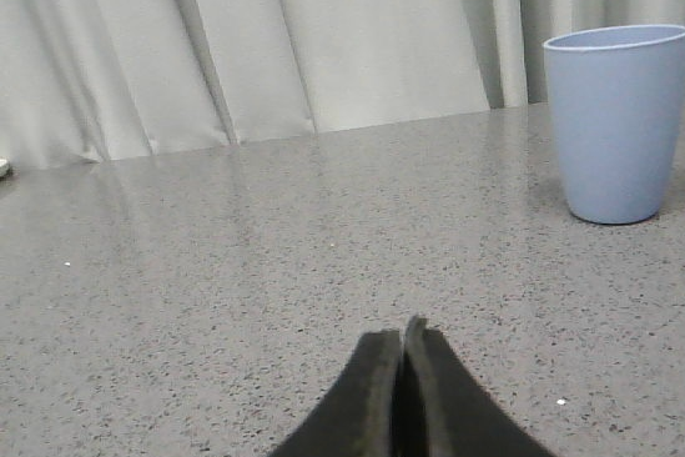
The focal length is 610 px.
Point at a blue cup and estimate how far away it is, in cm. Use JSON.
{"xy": [618, 122], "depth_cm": 32.9}
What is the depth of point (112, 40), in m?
0.628
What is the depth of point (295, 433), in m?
0.080
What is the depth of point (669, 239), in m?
0.342
